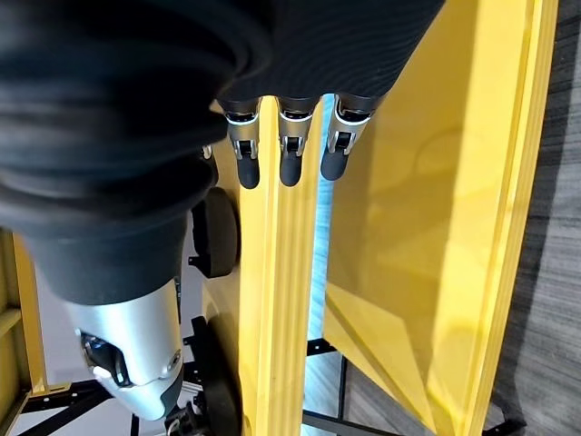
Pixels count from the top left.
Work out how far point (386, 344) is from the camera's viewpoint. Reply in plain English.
The camera is separated from point (386, 344) by 59.8 cm.
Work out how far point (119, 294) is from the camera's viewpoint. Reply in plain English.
The camera is separated from point (119, 294) by 6.7 cm.
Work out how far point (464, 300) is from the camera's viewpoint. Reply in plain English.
The camera is separated from point (464, 300) by 44.1 cm.
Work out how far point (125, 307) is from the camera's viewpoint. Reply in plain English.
The camera is separated from point (125, 307) by 6.9 cm.
